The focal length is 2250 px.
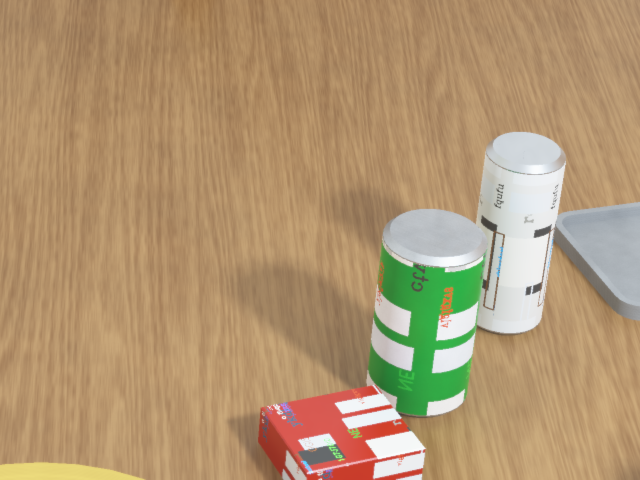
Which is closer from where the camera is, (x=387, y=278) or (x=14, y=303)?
(x=387, y=278)

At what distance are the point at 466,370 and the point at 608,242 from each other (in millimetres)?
249

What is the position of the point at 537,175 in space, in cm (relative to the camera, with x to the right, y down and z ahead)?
(14.2, -4.2, 146.8)

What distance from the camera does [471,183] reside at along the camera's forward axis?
171.2 centimetres

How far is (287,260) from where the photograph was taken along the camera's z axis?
159.8cm

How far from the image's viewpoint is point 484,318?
5.023ft

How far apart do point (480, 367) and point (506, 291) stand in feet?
0.18

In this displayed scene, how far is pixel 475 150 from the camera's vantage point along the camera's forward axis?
1757 mm

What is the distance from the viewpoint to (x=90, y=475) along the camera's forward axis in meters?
1.33

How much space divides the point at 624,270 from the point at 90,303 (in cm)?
38.4

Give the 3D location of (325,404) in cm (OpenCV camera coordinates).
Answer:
(0.3, 10.2, 140.5)

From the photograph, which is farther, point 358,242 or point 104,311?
point 358,242

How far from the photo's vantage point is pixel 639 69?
190.0cm

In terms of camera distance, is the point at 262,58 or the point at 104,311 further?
the point at 262,58

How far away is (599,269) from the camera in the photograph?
159.8cm

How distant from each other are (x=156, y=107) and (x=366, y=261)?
26.4cm

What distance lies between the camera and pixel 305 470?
134.6 cm
